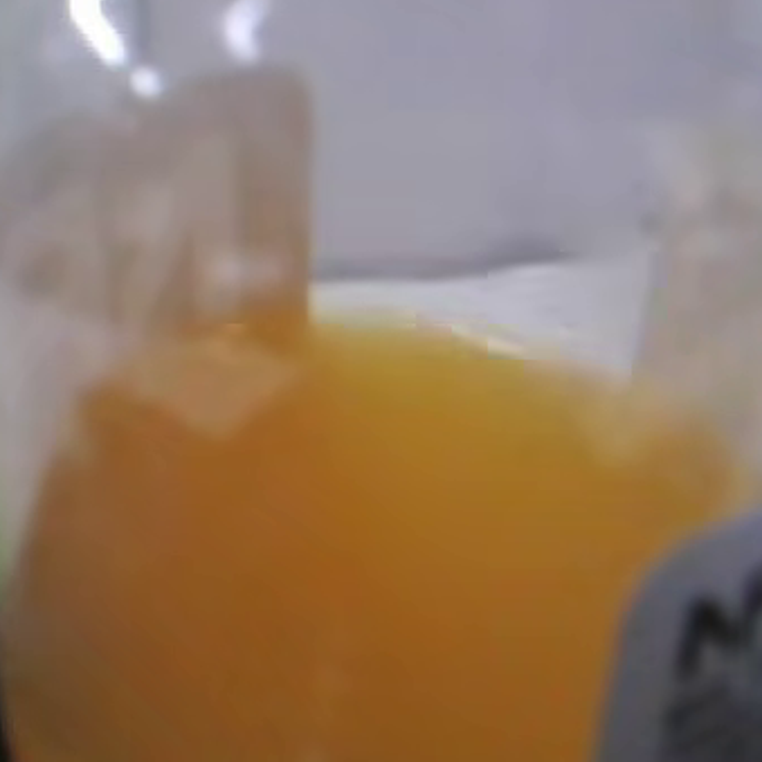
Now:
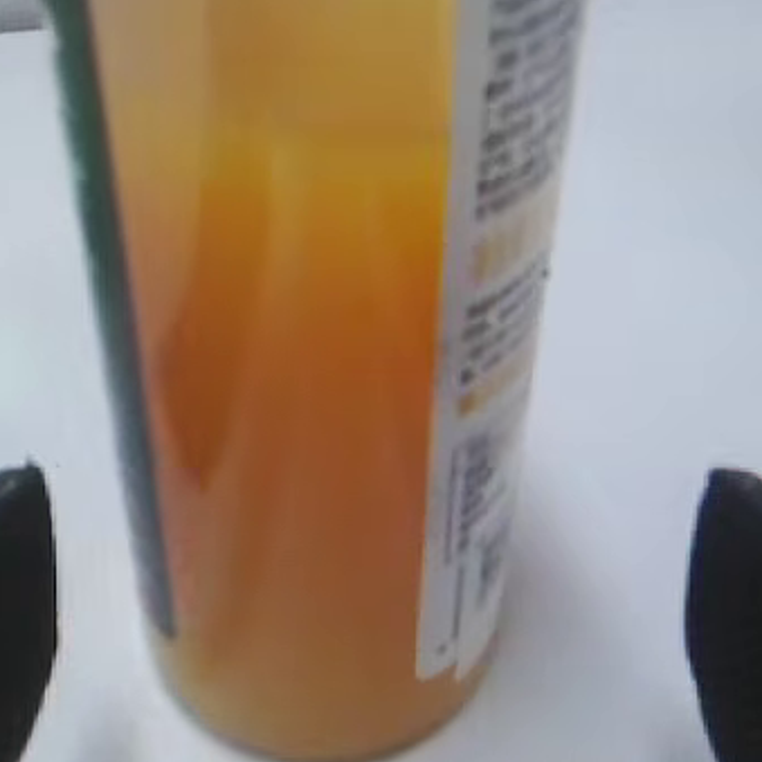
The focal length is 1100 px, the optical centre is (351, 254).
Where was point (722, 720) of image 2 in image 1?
on the gripper
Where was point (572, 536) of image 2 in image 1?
out of view
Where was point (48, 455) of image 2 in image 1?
out of view
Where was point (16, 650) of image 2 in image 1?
on the gripper
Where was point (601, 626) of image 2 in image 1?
out of view
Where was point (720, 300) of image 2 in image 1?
out of view
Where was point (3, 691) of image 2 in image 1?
on the gripper
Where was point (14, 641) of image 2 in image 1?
on the gripper
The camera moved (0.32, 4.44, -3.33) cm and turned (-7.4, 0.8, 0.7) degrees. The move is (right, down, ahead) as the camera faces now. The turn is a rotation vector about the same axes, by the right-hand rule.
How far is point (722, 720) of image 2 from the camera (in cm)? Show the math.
In image 1: it moves with the camera, so can't triangulate
Estimated depth ≈ 11.0 cm
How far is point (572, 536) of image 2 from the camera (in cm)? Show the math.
In image 1: out of view, so can't triangulate
Estimated depth ≈ 16.7 cm
